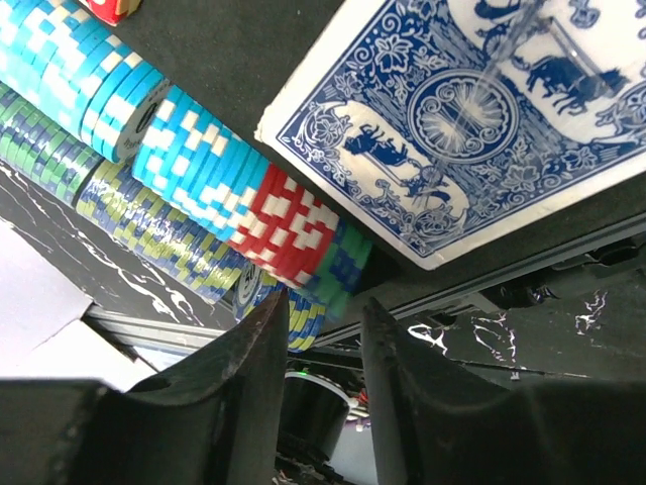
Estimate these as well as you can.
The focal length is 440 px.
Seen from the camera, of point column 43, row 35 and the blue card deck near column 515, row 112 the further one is point column 43, row 35.
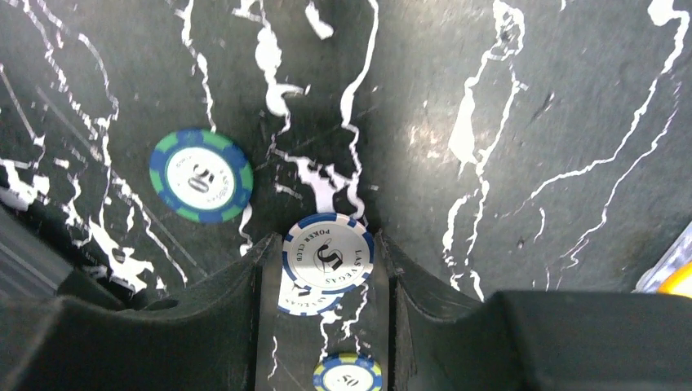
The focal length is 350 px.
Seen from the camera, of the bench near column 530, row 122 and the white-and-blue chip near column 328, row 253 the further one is the white-and-blue chip.
